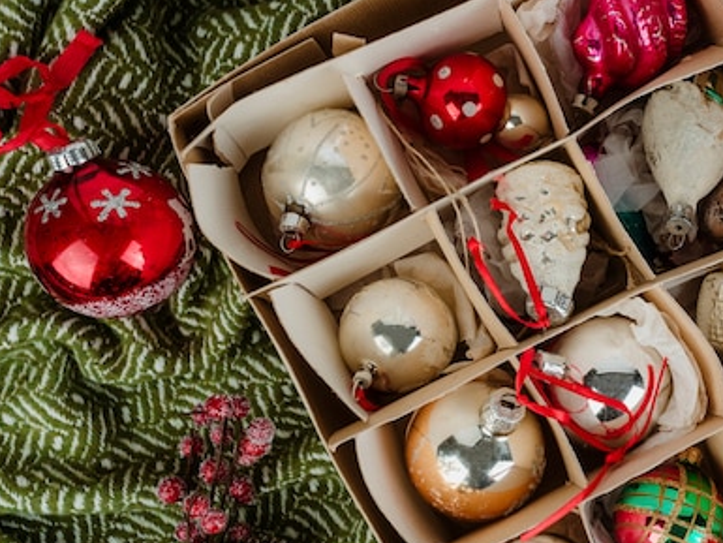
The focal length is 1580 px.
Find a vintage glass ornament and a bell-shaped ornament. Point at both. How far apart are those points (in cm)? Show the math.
Vintage glass ornament: at (107, 233), depth: about 66.8 cm
Bell-shaped ornament: at (688, 149), depth: about 66.7 cm
Difference in the image plane: about 24.8 cm
Depth difference = 66.8 - 66.7 = 0.1 cm
Total distance = sqrt(difference in the image plane^2 + depth difference^2) = sqrt(24.8^2 + 0.1^2) = 24.8 cm
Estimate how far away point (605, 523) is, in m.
0.70
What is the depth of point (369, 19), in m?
0.67
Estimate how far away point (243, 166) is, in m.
0.69
